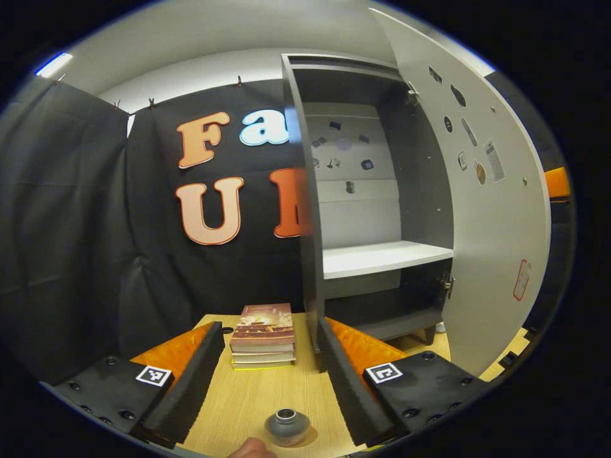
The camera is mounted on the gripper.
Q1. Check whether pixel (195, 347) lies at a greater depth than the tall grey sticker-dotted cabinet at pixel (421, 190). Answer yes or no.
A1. no

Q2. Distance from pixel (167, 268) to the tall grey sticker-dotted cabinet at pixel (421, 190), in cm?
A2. Estimated: 108.6 cm.

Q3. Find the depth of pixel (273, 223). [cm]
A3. Depth: 81.4 cm.

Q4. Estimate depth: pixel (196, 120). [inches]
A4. Approximately 31.3 in.

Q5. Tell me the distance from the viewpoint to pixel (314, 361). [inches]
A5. It's roughly 18.8 in from the lens.

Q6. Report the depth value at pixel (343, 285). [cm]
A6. I'd say 64.3 cm.

